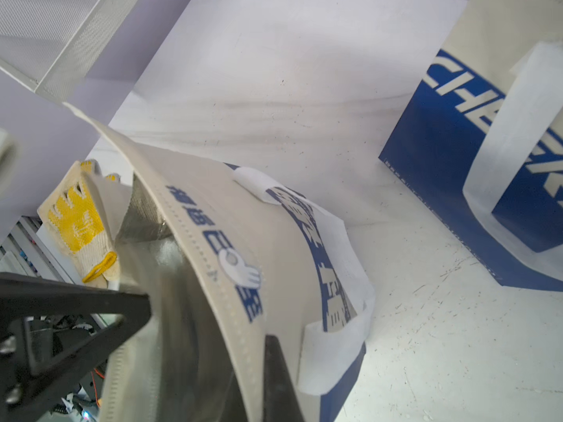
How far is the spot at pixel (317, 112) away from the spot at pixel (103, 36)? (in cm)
It's about 33.1cm.
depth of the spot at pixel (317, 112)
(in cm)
It's about 42.1cm away.
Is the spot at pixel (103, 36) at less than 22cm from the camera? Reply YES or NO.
NO.
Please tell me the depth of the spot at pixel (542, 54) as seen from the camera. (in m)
The spot at pixel (542, 54) sits about 0.152m away.
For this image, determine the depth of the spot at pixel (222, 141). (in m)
Roughly 0.447m.
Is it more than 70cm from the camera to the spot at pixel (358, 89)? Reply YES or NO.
NO.
